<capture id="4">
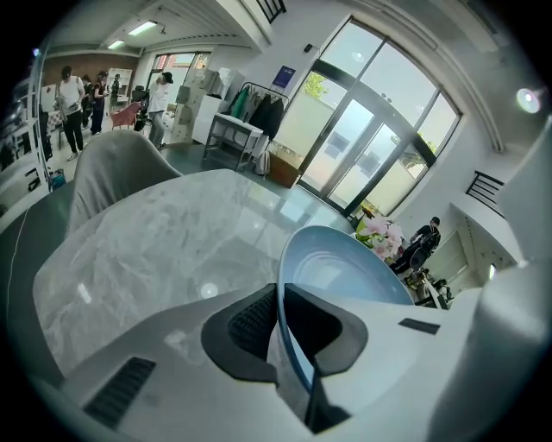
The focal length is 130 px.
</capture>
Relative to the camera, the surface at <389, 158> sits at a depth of 2.2 meters.
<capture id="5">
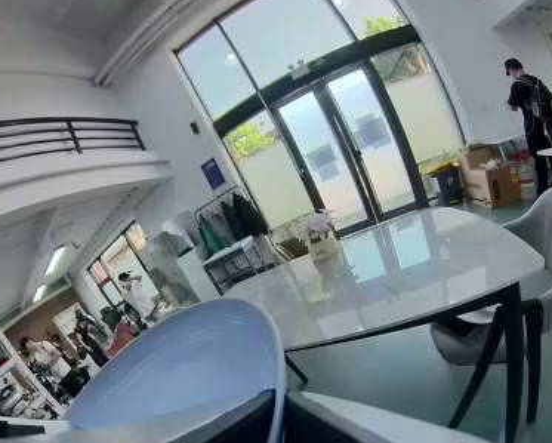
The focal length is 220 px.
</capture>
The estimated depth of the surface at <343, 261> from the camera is 0.8 meters.
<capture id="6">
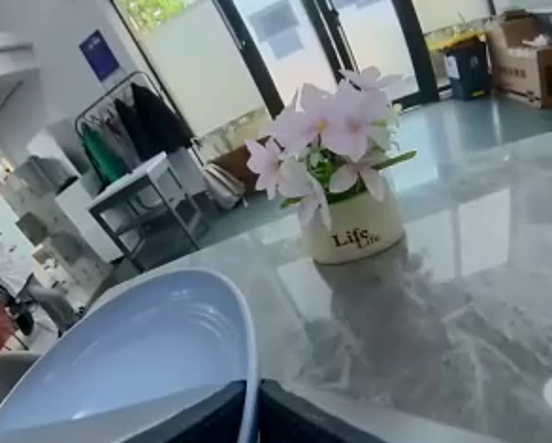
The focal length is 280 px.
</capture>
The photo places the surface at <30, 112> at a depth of 2.5 meters.
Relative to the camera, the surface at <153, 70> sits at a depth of 2.6 meters.
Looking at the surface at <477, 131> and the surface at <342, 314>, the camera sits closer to the surface at <342, 314>.
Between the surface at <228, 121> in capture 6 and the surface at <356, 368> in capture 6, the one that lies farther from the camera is the surface at <228, 121> in capture 6.
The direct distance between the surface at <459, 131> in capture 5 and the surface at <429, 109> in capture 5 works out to 0.6 meters.
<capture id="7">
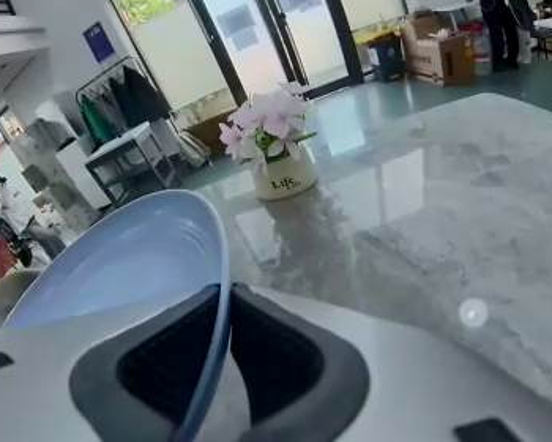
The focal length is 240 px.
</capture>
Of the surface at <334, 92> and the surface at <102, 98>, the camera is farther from the surface at <334, 92>.
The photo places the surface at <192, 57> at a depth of 2.4 meters.
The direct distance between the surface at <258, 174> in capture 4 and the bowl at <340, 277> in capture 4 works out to 2.5 meters.
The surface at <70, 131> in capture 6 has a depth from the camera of 2.6 meters.
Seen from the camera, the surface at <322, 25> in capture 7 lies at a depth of 2.3 meters.
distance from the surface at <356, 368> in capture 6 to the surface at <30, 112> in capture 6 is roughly 3.9 meters
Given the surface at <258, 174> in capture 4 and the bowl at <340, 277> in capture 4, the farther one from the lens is the surface at <258, 174> in capture 4.
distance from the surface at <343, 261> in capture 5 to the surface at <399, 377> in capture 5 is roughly 0.7 meters
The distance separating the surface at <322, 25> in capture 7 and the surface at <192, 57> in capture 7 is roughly 1.7 meters.
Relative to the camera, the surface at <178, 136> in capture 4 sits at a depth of 2.3 meters.
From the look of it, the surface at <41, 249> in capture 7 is 2.3 meters from the camera.
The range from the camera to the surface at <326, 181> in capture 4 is 2.9 meters.
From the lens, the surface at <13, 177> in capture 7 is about 2.8 meters away.
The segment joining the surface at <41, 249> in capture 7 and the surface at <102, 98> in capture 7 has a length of 2.2 meters.
